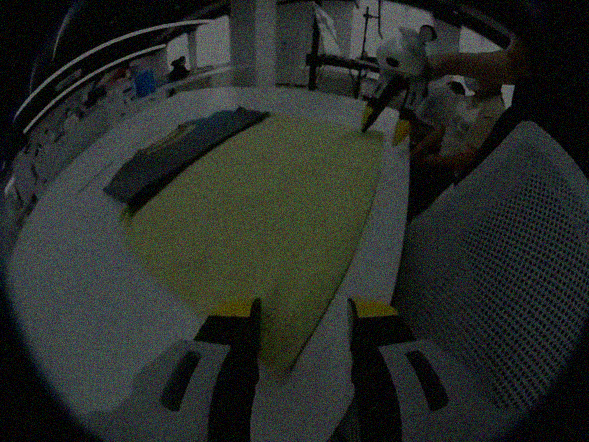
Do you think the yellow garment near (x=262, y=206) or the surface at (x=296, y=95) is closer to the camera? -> yellow garment near (x=262, y=206)
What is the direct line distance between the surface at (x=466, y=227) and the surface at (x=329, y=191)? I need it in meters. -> 0.143
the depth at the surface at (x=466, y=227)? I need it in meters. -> 0.114
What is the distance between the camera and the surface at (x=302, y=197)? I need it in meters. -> 0.199
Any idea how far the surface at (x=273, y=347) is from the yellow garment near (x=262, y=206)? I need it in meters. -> 0.127
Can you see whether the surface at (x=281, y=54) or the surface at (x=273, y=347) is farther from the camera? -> surface at (x=281, y=54)
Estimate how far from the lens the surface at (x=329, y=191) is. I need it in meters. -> 0.209
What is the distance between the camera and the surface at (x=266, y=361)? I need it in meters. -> 0.097
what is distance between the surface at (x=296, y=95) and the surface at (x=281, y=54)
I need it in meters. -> 4.779
